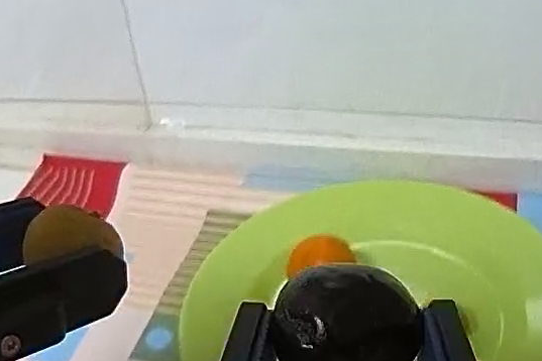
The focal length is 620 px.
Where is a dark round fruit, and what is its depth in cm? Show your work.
Position in the image: (345, 330)
Edge pixels: (271, 329), (422, 329)
Size in pixels = 422 - 271 = 151 px
Real size ≈ 2.9 cm
Distance from the camera = focal length × real size / size in pixels = 620 × 2.9 / 151 = 11.9 cm
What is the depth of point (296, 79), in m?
0.419
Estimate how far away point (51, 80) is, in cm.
46.5
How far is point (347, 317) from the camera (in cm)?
11.2
